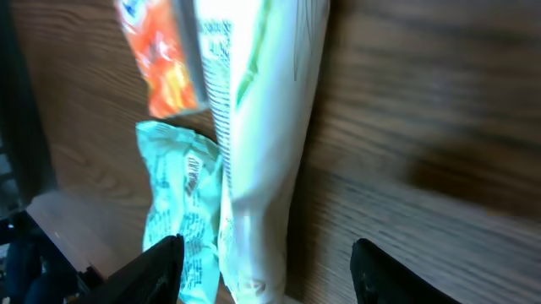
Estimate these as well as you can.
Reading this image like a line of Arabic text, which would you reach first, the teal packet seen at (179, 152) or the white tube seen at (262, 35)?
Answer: the white tube
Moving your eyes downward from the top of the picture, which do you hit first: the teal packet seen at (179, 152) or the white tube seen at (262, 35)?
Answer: the white tube
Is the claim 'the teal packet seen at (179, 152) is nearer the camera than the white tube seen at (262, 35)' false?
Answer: yes
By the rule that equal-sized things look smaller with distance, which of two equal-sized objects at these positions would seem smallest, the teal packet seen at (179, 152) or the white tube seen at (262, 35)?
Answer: the teal packet
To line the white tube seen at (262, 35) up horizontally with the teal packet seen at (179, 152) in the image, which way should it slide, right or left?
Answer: left
